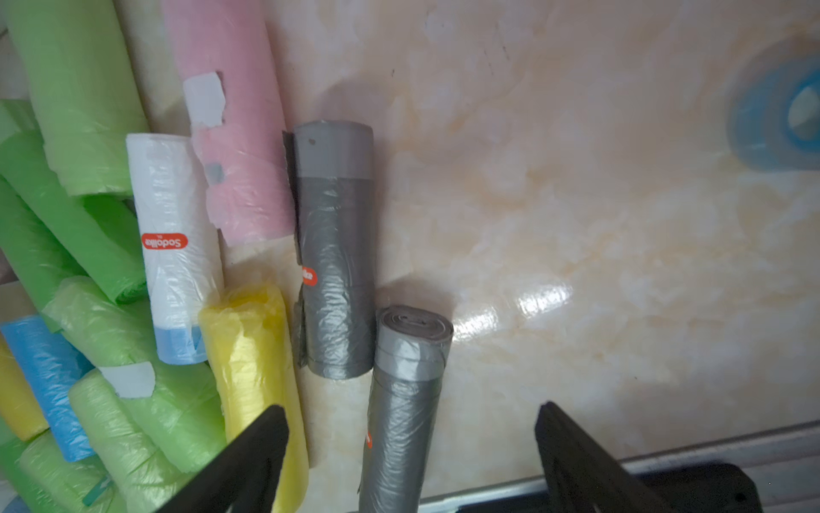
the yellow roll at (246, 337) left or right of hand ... left
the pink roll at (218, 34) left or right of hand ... left
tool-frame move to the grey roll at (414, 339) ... right 0.4 centimeters, down 2.9 centimeters, forward 7.0 centimeters
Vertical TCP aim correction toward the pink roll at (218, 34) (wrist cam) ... up
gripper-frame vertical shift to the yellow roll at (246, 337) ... down 3.8 centimeters
